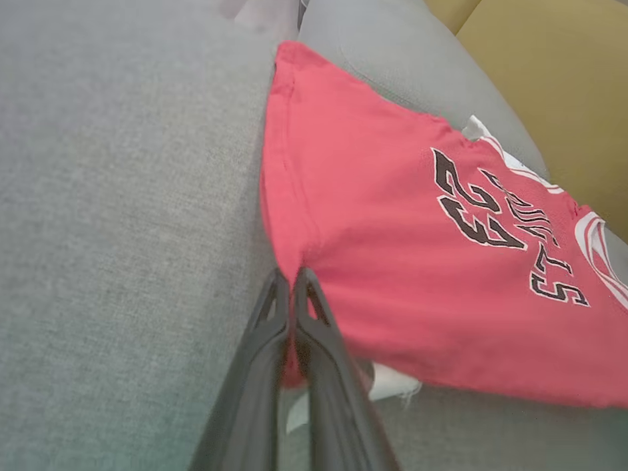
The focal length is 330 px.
Going straight from the surface at (617,359) to the garment at (431,264) covers 17.5 cm.
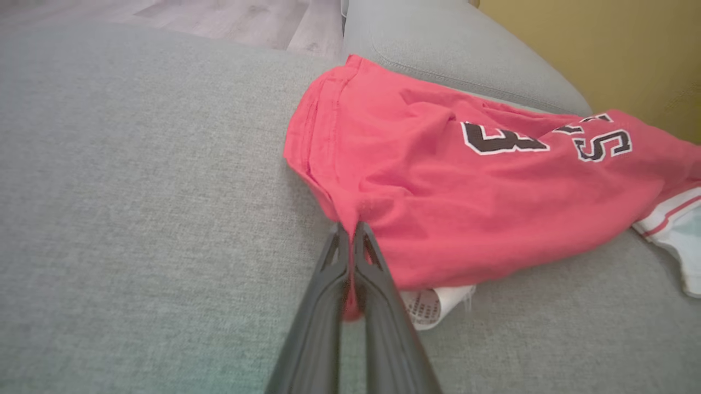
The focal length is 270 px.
Going straight from the surface at (231,291) to the surface at (312,144) covers 10.1 cm.
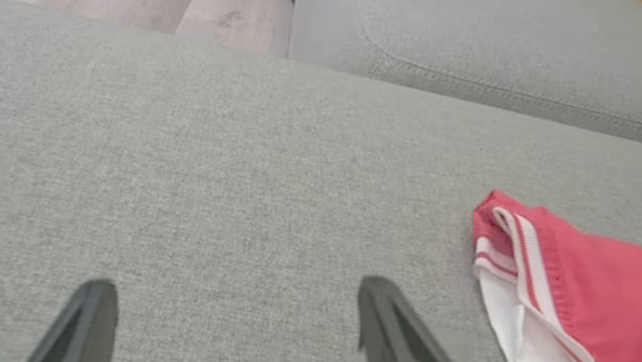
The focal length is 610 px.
Going straight from the surface at (110,171) to the surface at (1,219) covers 5.1 cm.
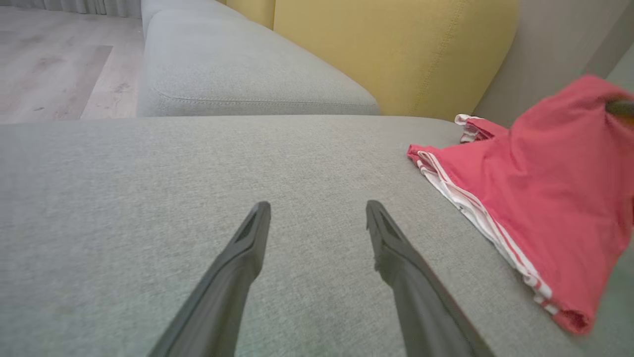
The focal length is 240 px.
Going straight from the yellow back cushion at (396,49) to the pale wooden floor at (50,59) covers 178.7 cm.
